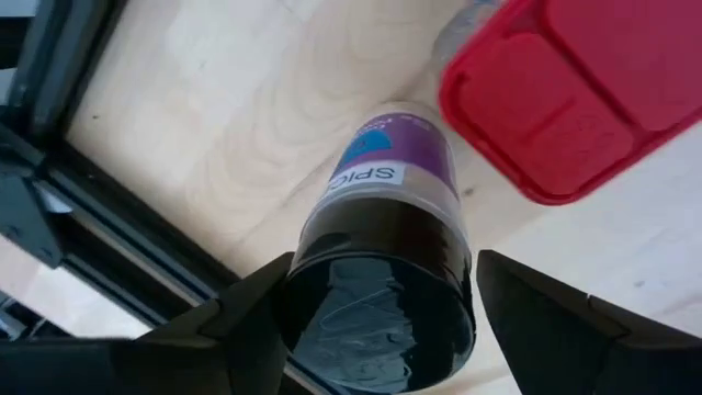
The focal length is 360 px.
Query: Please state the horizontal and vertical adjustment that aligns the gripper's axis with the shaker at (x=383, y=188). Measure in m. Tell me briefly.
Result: About 0.003 m to the left and 0.028 m up.
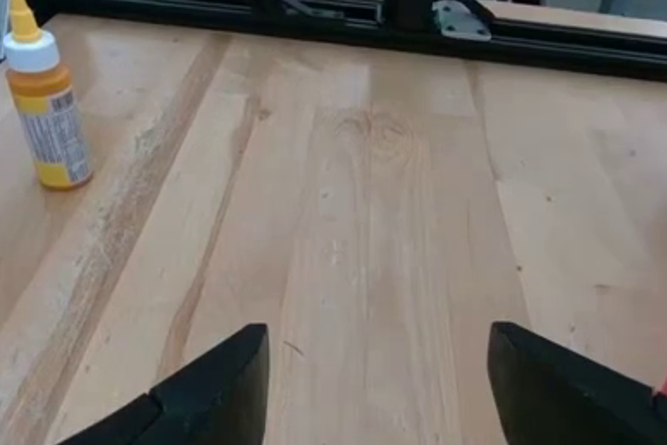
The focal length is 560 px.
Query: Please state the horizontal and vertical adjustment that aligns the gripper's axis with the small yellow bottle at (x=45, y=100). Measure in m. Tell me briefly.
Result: About 0.173 m to the left and 0.024 m up.
